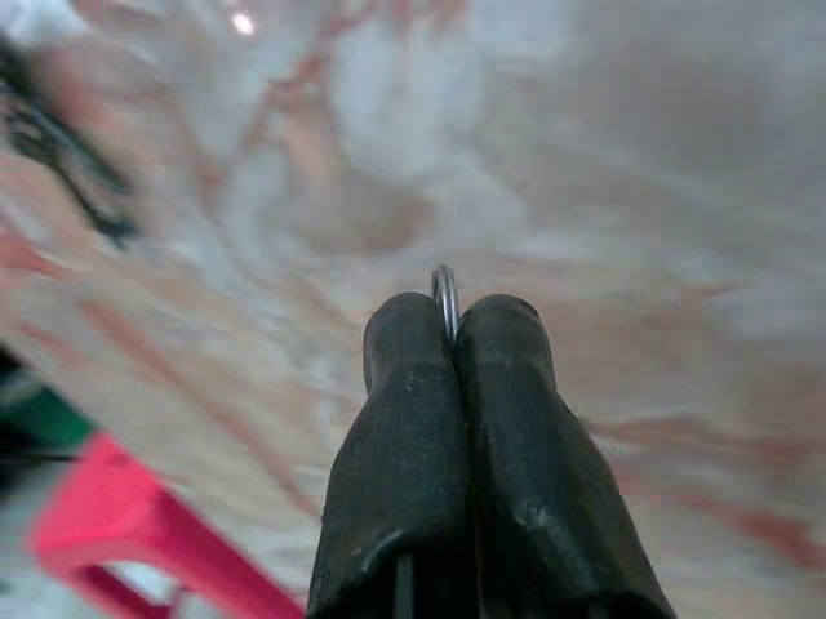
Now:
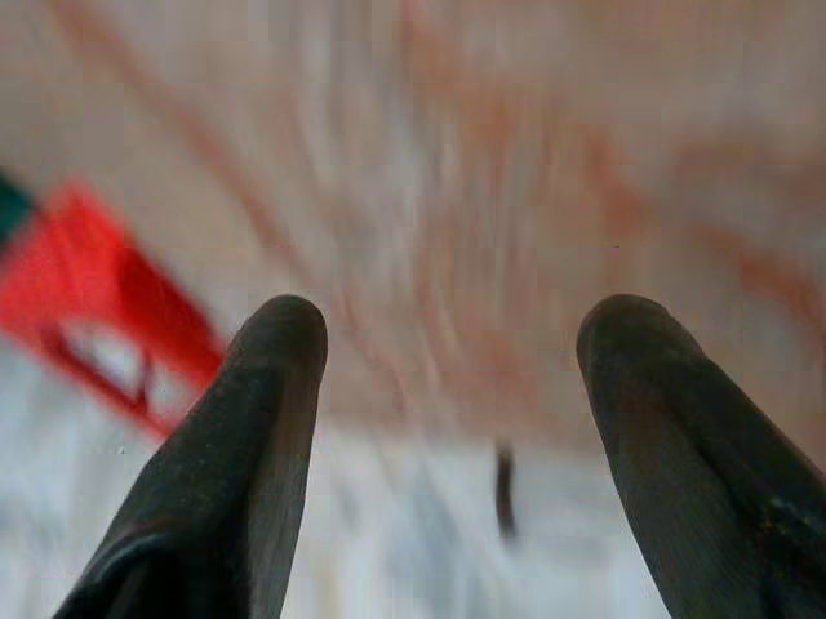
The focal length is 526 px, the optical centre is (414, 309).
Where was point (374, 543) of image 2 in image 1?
out of view
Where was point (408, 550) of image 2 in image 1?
out of view
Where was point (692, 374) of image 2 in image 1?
on the gripper
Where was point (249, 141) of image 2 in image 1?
[268, 423]
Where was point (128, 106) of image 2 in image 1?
[167, 401]
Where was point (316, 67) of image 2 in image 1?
[317, 376]
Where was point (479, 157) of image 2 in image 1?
hidden
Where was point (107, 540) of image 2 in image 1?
on the gripper
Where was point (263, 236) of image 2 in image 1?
[286, 489]
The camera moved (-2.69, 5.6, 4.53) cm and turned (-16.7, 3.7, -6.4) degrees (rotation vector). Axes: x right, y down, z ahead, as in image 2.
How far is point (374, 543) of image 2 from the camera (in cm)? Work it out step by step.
Match in image 1: out of view, so can't triangulate
Depth ≈ 81.6 cm
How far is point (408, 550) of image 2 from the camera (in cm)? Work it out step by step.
Match in image 1: out of view, so can't triangulate
Depth ≈ 79.5 cm
